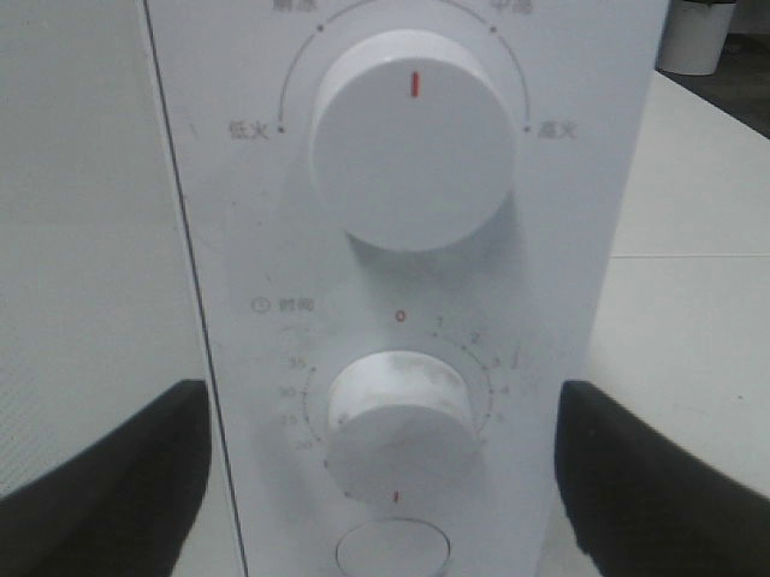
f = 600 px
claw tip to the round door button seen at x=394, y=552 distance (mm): 90
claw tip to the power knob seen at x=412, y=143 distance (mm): 55
